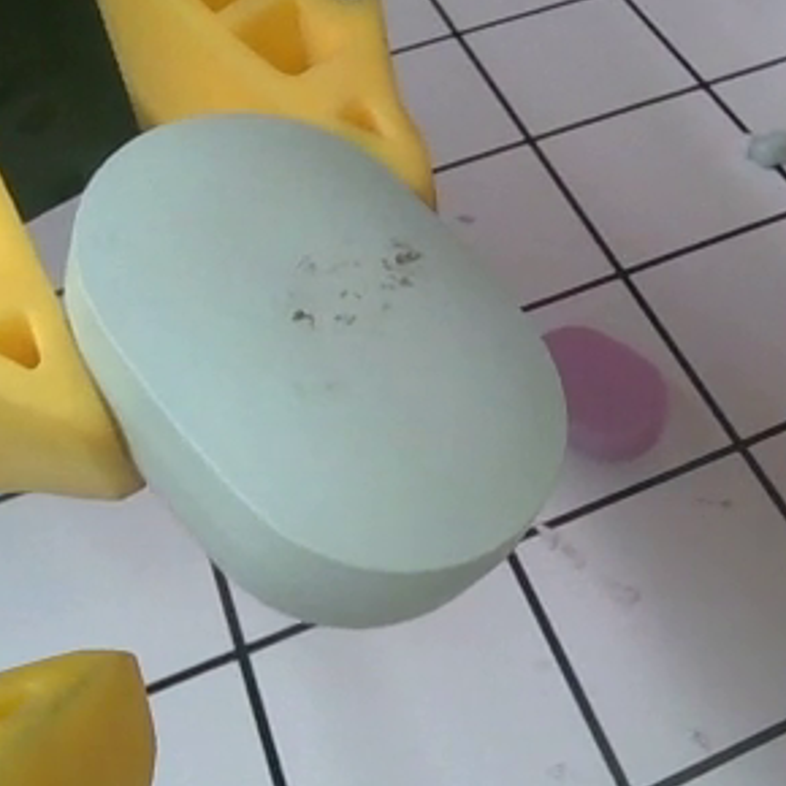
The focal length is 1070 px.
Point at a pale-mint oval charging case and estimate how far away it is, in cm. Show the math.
Pixel: (334, 394)
Edges: (125, 144), (481, 574)
Size in pixels = sqrt((481 - 125)^2 + (574 - 144)^2) = 558 px
True size: about 5.7 cm
Distance from the camera = focal length * true size / size in pixels = 1070 * 5.7 / 558 = 10.9 cm
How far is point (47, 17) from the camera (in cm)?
16.1
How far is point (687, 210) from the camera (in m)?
0.503
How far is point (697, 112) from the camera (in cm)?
54.8
